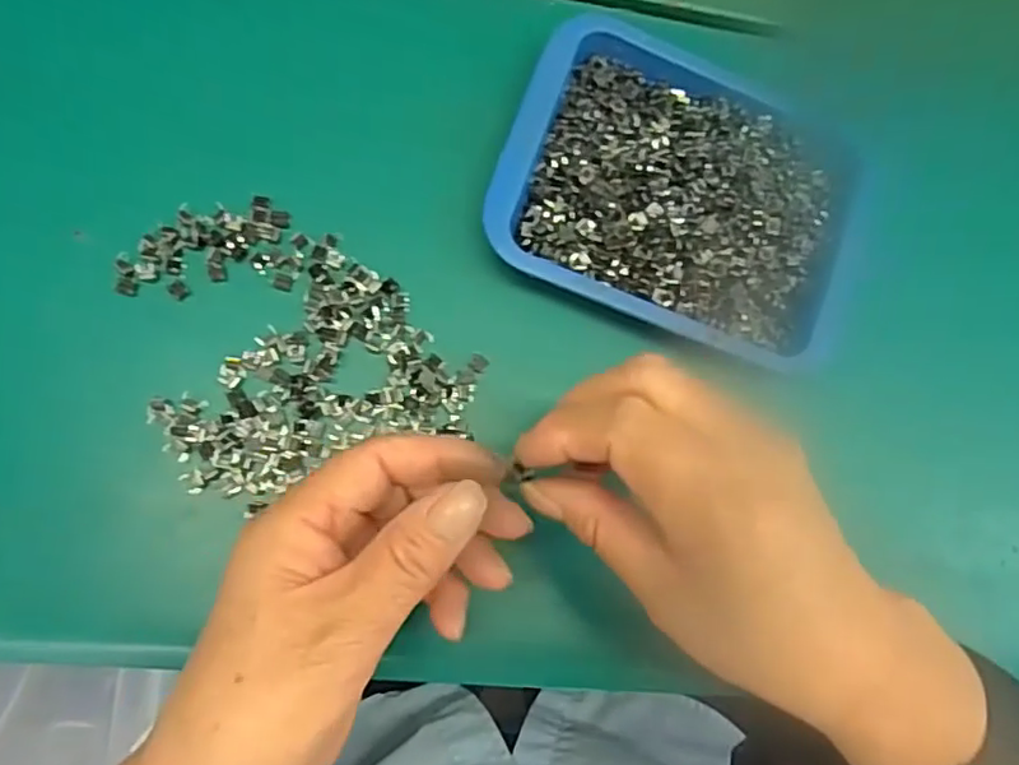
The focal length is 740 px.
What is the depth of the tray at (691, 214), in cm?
31.8
